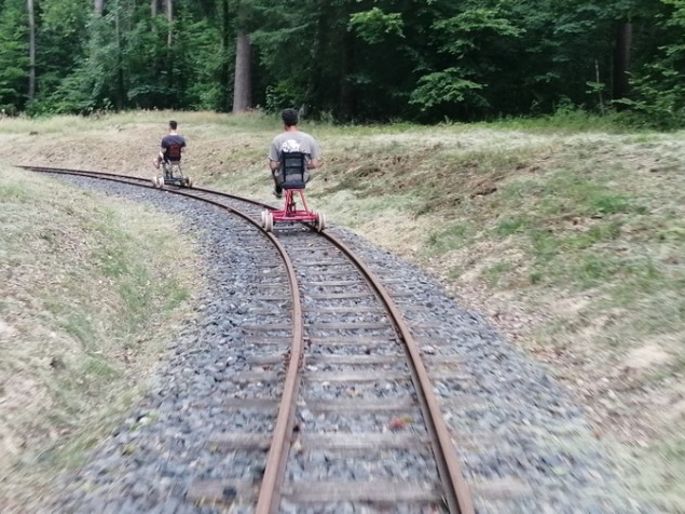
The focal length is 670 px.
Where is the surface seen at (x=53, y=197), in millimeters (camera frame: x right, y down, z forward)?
(-5095, -1055, 11839)

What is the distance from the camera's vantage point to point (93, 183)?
2052cm

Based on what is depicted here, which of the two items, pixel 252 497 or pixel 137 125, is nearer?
pixel 252 497

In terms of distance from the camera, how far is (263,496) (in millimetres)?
3699

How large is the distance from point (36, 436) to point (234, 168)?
17143mm

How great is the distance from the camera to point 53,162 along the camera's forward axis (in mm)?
27375

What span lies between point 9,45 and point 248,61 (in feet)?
87.9

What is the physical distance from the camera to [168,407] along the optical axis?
17.1 ft

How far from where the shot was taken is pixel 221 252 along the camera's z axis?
10992mm

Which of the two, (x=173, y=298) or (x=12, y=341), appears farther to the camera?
(x=173, y=298)

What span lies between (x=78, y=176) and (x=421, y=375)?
19.4 meters

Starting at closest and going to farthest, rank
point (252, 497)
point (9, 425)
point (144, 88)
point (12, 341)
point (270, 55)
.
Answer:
1. point (252, 497)
2. point (9, 425)
3. point (12, 341)
4. point (270, 55)
5. point (144, 88)

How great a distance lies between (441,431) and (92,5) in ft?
194

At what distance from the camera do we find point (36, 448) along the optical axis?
15.1 feet

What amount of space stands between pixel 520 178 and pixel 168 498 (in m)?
9.62

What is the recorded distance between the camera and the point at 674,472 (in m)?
4.25

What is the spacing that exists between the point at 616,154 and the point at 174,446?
9673 mm

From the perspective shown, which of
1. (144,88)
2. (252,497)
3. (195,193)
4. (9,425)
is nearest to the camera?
(252,497)

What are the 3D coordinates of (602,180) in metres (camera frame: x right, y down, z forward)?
(4.04, -1.18, 10.46)

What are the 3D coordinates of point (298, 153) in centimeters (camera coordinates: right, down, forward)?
(-76, -176, 1151)

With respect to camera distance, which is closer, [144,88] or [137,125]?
[137,125]

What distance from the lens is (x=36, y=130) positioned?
107 ft

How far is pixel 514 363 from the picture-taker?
631 centimetres
